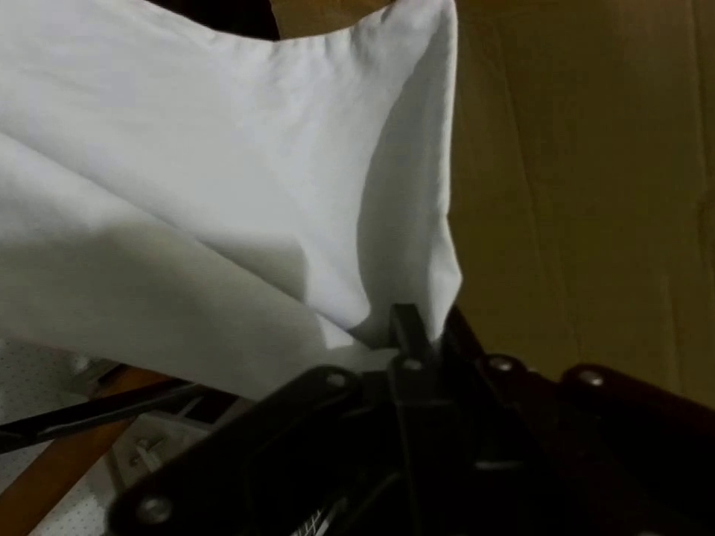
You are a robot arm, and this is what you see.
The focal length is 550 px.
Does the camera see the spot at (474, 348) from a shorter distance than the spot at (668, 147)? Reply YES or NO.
YES.
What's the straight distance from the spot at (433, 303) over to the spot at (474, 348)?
Roughly 2.0 cm.
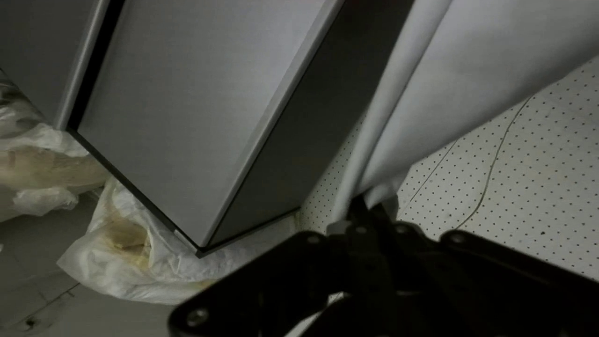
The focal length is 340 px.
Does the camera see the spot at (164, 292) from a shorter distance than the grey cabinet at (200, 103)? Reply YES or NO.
NO.
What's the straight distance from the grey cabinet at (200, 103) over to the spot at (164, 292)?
Roughly 45.2 cm.
